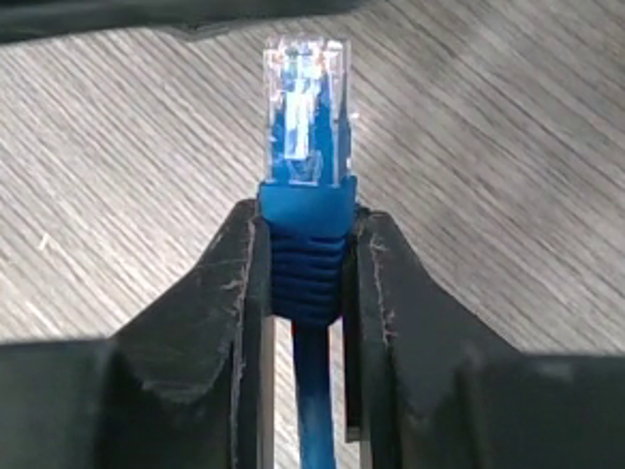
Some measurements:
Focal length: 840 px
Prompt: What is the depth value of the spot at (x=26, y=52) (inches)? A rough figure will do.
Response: ~8 inches

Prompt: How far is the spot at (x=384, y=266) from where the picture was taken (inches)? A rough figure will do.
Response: ~4 inches

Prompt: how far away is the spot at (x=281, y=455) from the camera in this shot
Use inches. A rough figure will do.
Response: ~8 inches

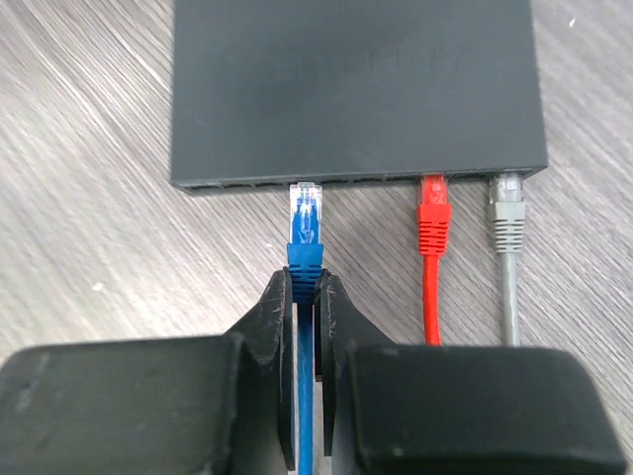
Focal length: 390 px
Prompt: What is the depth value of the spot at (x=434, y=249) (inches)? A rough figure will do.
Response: ~6 inches

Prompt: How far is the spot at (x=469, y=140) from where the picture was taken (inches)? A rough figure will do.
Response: ~6 inches

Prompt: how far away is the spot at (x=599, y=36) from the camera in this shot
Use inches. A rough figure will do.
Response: ~7 inches

